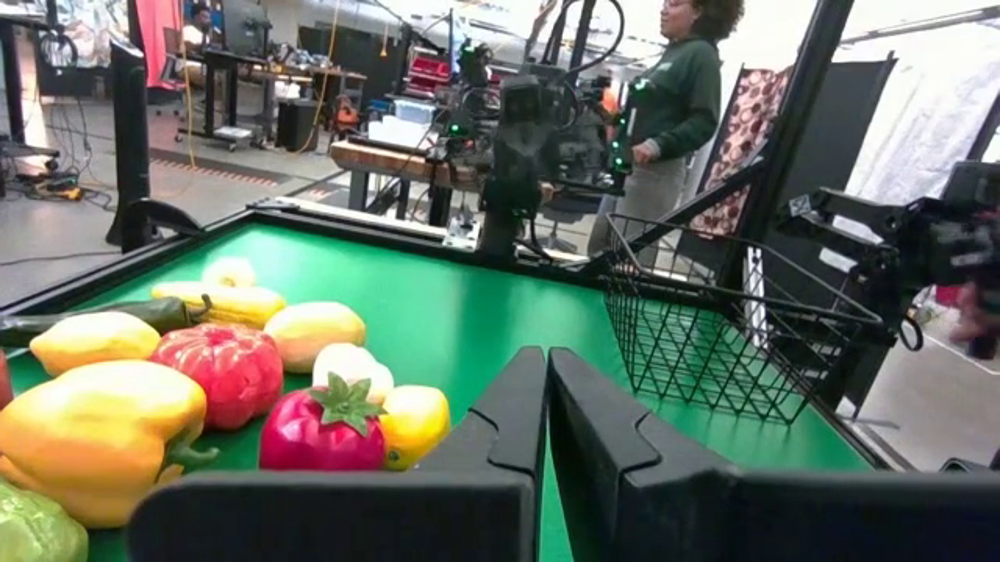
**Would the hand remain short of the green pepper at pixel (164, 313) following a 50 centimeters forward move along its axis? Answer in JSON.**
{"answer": false}

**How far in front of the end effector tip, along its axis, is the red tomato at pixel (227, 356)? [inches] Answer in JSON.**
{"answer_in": 7.6}

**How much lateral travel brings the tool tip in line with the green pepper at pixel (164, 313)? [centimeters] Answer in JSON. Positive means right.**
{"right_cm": -28.0}

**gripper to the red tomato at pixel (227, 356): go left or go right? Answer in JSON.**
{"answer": "left"}

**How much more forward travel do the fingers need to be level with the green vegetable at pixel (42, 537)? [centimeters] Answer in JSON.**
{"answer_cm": 6.0}

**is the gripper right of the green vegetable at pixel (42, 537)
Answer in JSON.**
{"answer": true}

